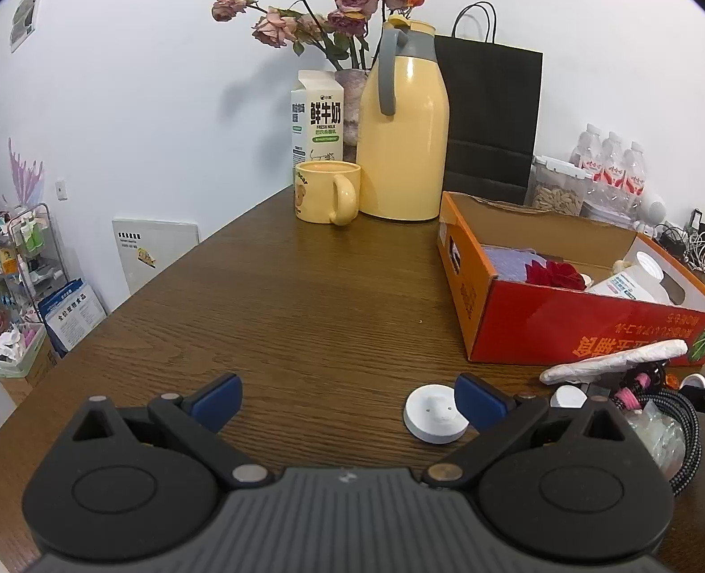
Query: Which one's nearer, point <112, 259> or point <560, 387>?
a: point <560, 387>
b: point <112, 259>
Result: a
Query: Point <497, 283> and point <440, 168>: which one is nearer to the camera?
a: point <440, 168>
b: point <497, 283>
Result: b
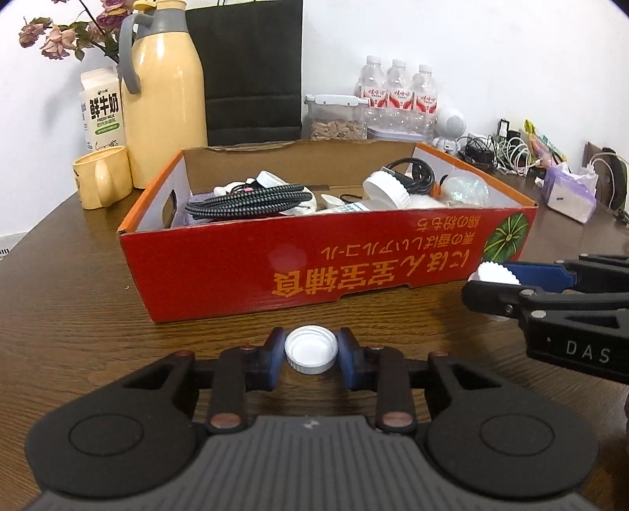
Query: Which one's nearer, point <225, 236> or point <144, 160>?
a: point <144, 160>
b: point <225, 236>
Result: b
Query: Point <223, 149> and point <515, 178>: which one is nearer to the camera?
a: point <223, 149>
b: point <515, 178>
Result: a
